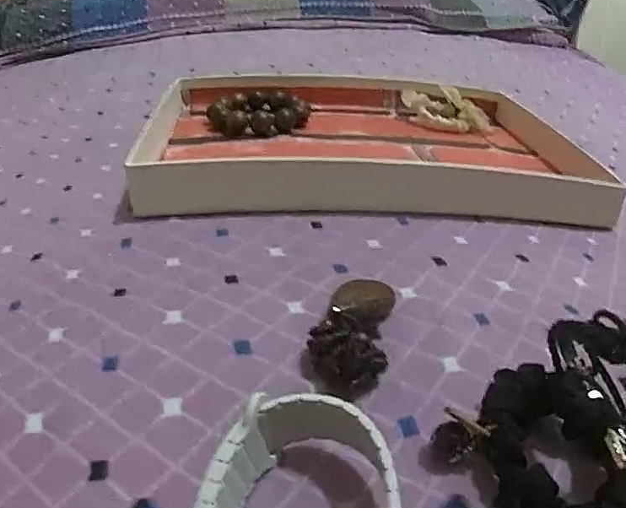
Prompt: How far off is the spot at pixel (452, 115) from whoever took this picture?
Response: Approximately 486mm

Prompt: The spot at pixel (282, 190) or the spot at pixel (556, 463), which one's closer?
Response: The spot at pixel (556, 463)

Prompt: Is the spot at pixel (424, 63) located more distant from the camera compared to the spot at pixel (526, 290)? (Y/N)
Response: Y

Prompt: distance the spot at pixel (424, 63) and the spot at pixel (526, 290)
Response: Approximately 623mm

